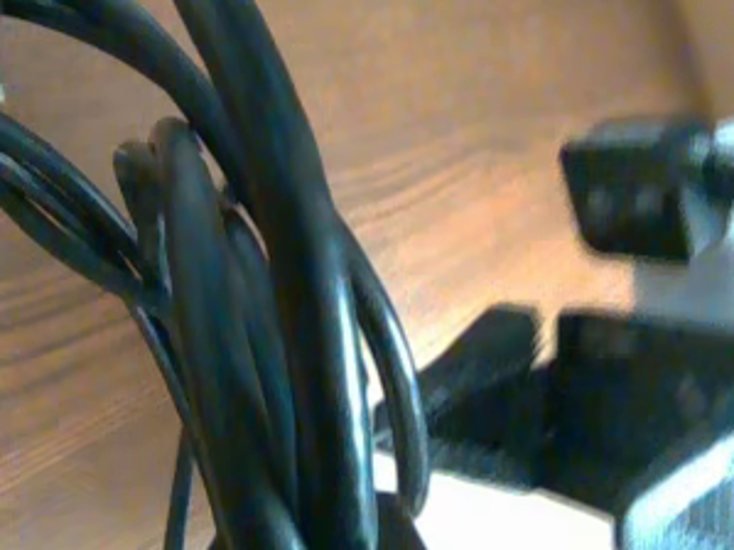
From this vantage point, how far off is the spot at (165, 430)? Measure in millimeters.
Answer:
299
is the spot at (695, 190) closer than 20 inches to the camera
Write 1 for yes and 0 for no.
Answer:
1
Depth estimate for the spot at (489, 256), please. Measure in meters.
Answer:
0.479
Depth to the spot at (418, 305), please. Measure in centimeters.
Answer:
42.2
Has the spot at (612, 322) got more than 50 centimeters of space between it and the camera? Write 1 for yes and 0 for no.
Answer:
0
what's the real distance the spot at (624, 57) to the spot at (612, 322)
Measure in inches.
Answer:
18.9
